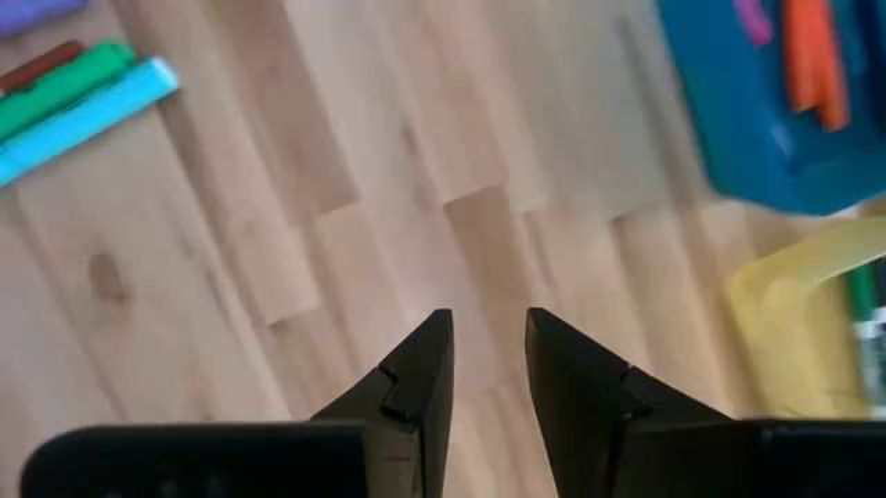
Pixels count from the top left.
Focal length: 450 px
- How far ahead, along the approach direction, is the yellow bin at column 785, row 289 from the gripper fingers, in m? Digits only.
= 0.119
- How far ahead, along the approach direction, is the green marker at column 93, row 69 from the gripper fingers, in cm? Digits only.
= 15.3
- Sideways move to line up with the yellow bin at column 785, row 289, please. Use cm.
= right: 16.7
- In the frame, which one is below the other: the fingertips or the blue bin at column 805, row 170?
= The fingertips.
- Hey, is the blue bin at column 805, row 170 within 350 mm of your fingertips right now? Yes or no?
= Yes.
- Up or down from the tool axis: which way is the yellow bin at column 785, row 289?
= down
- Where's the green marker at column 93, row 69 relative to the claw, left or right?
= left
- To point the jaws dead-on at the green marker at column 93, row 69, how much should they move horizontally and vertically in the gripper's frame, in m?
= left: 0.197; up: 0.062
